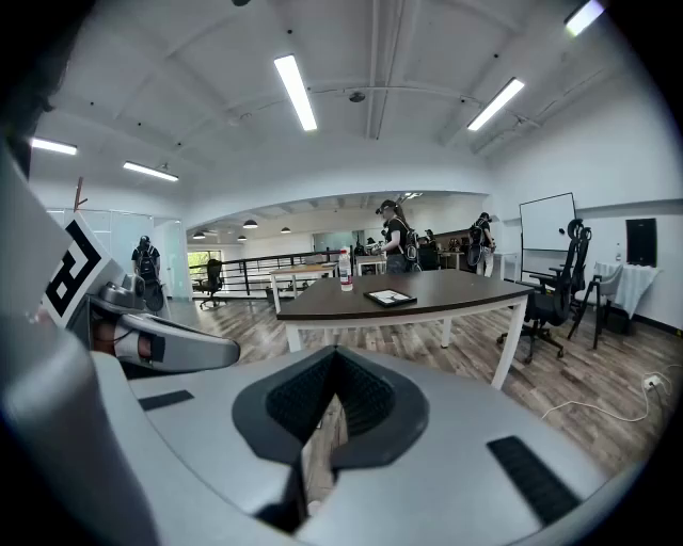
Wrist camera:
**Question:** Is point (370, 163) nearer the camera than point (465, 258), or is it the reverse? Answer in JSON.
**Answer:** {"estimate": "point (370, 163)"}

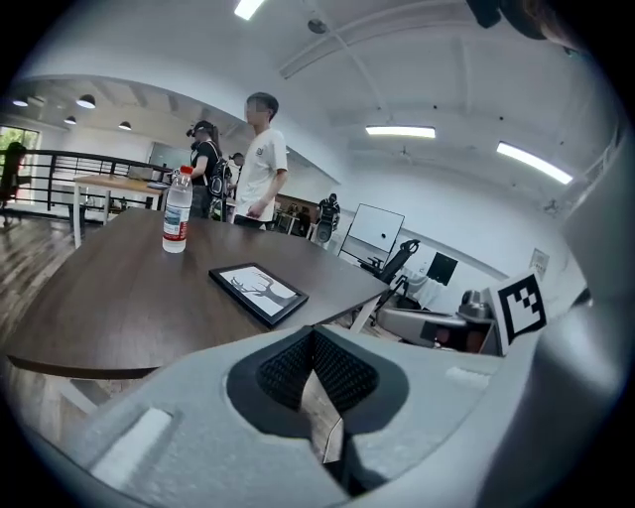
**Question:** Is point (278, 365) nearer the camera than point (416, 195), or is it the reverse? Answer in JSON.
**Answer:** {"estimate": "point (278, 365)"}

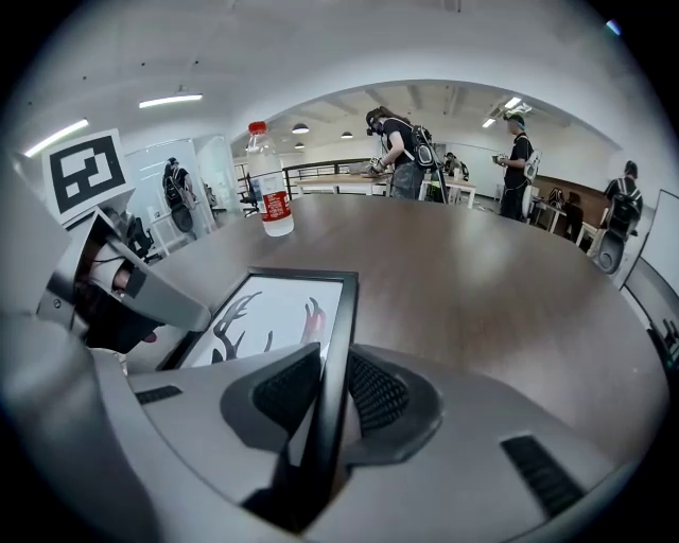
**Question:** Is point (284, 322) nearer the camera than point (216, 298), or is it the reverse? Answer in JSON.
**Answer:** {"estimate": "point (284, 322)"}

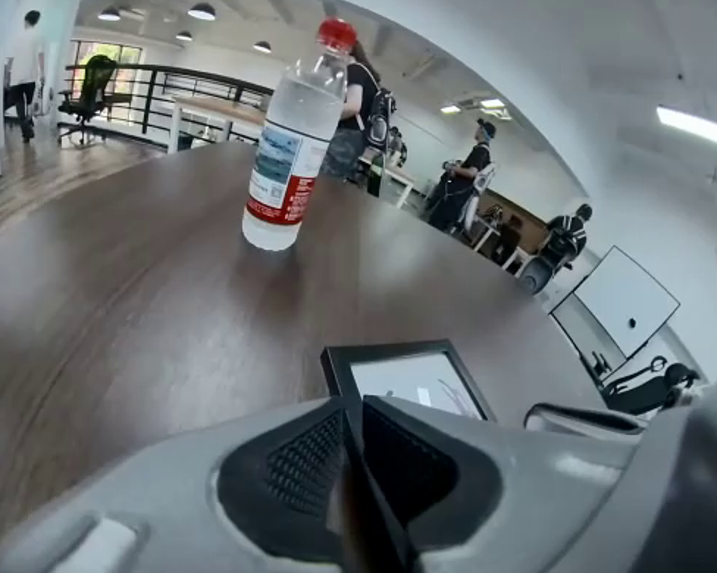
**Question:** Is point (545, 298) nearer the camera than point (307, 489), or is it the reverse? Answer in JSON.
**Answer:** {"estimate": "point (307, 489)"}

